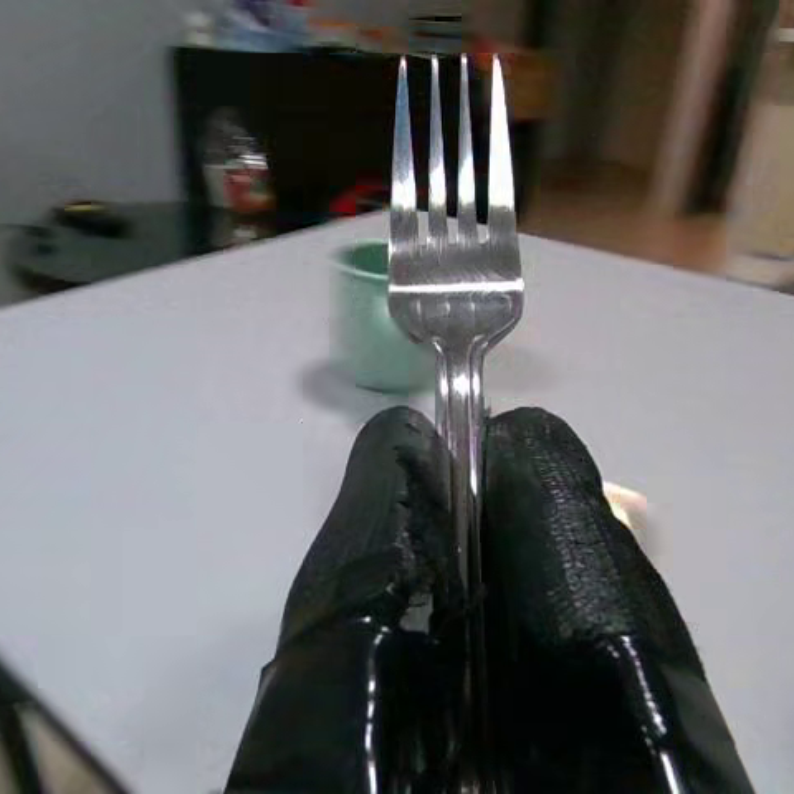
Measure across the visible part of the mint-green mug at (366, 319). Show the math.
True size ~ 9.1 cm
Edge pixels: (339, 251), (395, 392)
Size in the image = sqrt((395 - 339)**2 + (392 - 251)**2) = 152 px
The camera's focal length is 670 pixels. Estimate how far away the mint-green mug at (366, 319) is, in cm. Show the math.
Distance = focal length * true size / size in the image = 670 * 9.1 / 152 = 40.1 cm
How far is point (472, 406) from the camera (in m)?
0.11
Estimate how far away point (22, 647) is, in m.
0.23
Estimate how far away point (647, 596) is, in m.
0.06
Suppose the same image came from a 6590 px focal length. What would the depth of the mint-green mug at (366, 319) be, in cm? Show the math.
Distance = focal length * true size / size in the image = 6590 * 9.1 / 152 = 394.5 cm
